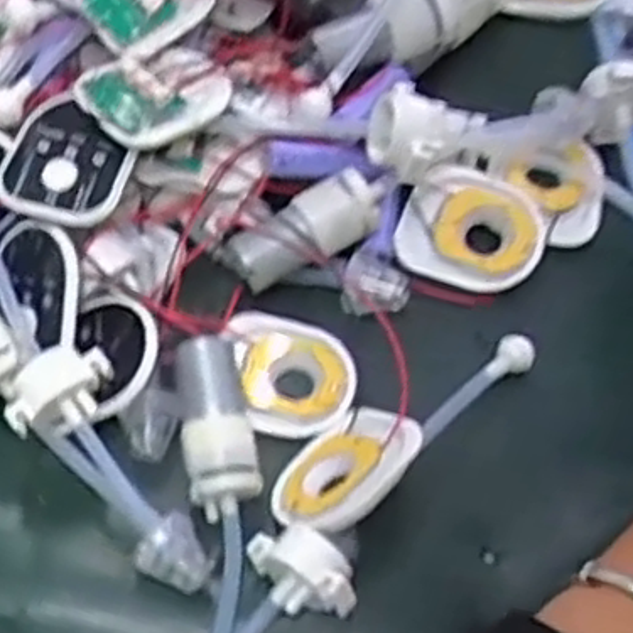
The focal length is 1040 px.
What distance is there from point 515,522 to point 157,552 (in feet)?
0.44

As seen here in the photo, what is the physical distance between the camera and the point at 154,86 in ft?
1.31

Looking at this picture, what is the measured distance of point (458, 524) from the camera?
0.39 m

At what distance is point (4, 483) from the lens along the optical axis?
38.9 centimetres

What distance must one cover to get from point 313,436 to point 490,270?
0.10 meters

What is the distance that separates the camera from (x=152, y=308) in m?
0.40

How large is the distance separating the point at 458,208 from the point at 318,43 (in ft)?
0.30

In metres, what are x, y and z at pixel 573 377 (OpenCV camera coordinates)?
(0.099, 0.024, 0.412)

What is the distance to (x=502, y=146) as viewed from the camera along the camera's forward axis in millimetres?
450

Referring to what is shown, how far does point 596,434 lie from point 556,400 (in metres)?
0.02

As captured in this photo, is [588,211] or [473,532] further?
[588,211]

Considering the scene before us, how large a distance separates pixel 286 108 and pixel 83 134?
8.2 centimetres

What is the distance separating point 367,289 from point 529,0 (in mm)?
181

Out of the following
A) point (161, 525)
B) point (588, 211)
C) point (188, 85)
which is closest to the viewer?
point (161, 525)

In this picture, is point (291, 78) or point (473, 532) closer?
point (473, 532)

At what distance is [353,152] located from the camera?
43.0 centimetres

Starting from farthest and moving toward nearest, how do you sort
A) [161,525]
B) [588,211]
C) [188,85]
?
[588,211] → [188,85] → [161,525]

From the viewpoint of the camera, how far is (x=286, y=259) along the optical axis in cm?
41.6

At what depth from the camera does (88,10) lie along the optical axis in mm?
420

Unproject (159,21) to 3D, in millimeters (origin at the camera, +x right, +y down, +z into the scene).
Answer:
(-64, -119, 428)

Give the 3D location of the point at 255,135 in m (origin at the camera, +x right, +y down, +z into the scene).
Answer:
(-0.025, -0.072, 0.423)

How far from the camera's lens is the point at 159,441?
388mm

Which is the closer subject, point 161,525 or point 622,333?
point 161,525
